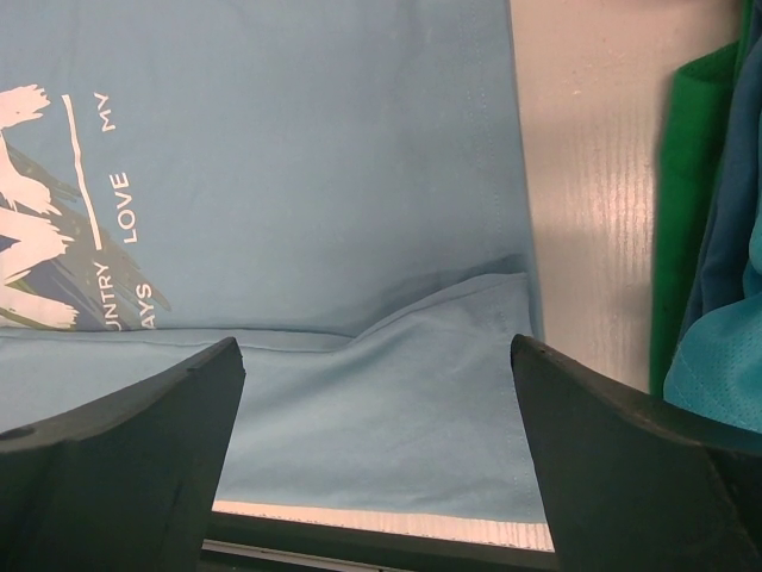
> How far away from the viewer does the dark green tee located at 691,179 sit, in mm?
181
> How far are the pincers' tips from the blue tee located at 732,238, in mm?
128
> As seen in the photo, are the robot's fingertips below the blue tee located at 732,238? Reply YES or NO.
YES.
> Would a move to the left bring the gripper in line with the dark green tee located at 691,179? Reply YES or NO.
NO.
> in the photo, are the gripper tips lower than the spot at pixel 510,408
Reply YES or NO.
NO.
